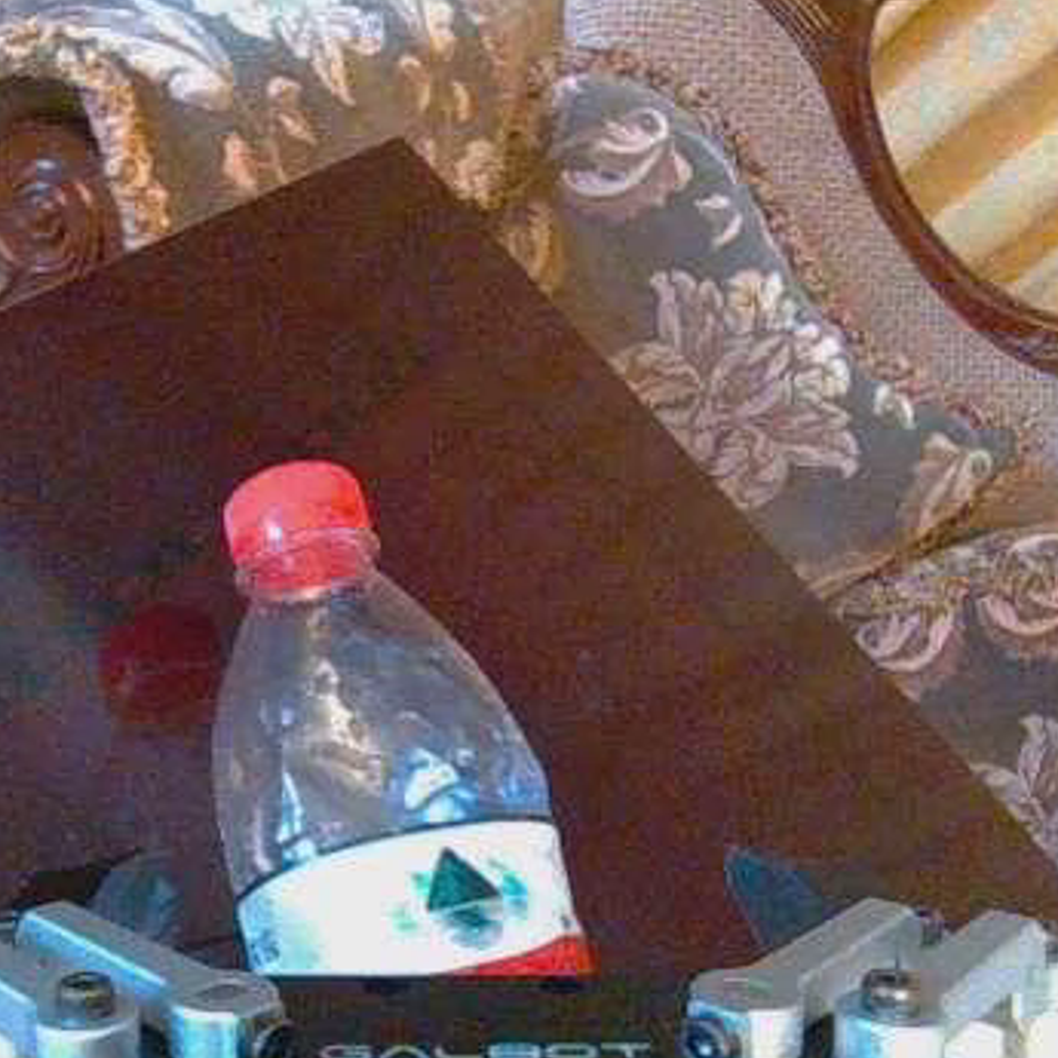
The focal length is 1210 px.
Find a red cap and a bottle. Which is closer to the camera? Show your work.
Red cap: at (280, 507), depth ≈ 26.4 cm
Bottle: at (384, 798), depth ≈ 22.4 cm
Compare the depths: 22.4 < 26.4
Answer: bottle
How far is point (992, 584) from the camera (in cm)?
136.0
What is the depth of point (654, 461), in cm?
47.4
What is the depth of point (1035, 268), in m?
1.896
